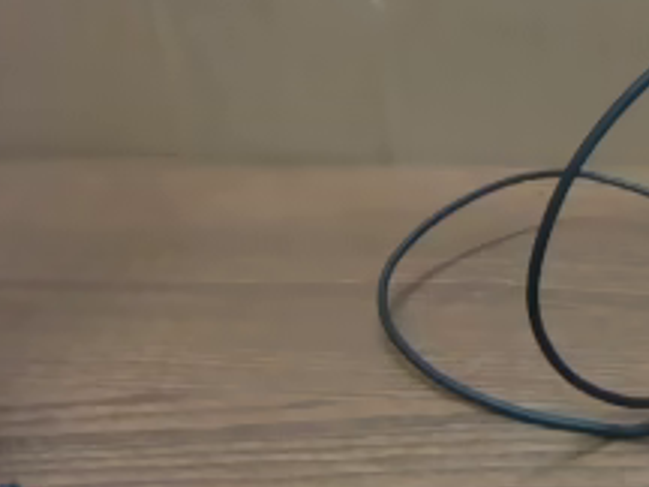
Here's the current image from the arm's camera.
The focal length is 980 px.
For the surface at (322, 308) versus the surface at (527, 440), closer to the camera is the surface at (527, 440).
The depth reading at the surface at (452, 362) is 44 centimetres.
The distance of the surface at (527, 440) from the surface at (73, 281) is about 28 centimetres.
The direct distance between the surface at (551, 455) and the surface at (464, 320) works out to 11 centimetres.
